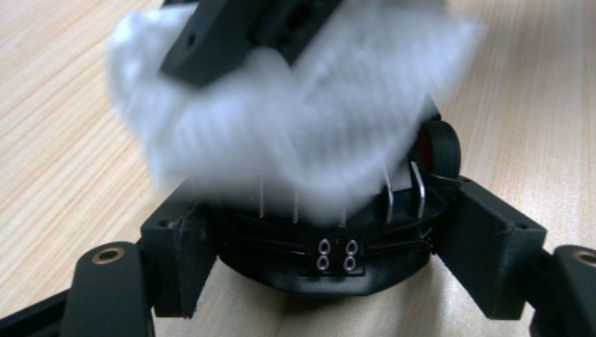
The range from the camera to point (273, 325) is 100 millimeters.
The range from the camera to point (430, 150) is 76 millimeters.
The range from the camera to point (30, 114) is 164 millimeters.
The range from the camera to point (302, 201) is 74 millimeters.
